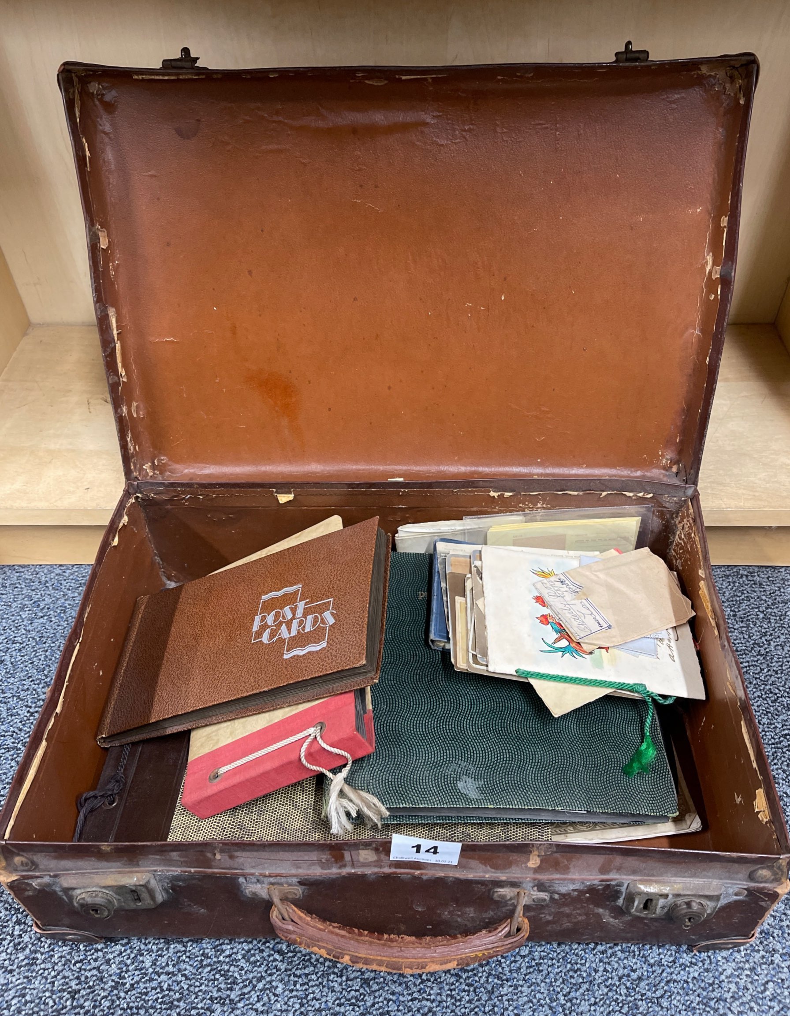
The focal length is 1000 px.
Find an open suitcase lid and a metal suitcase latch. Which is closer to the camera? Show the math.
Open suitcase lid: pixel (414, 267), depth: about 75.4 cm
Metal suitcase latch: pixel (111, 892), depth: about 63.2 cm
Compare the depths: 63.2 < 75.4
Answer: metal suitcase latch
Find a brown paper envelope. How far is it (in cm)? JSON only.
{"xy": [631, 596], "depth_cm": 75.2}
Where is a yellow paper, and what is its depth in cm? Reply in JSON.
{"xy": [570, 536], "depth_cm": 82.6}
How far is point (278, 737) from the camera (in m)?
0.672
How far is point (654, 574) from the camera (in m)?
0.772
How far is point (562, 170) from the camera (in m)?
0.716
